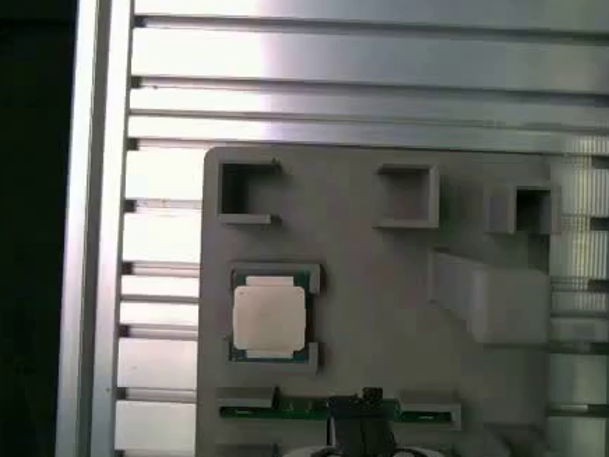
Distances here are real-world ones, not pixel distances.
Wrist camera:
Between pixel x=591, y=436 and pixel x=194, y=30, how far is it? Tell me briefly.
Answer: 0.365 meters
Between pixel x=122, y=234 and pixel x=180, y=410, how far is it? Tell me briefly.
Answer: 0.119 meters
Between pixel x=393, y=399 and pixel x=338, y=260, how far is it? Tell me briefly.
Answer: 0.092 meters
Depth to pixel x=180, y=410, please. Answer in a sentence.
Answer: Its depth is about 0.361 meters.
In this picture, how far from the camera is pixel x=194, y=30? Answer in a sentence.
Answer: The depth is 0.357 meters.
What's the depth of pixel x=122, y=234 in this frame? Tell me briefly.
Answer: About 0.362 meters from the camera.
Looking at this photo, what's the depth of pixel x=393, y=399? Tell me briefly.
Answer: Roughly 0.345 meters from the viewpoint.
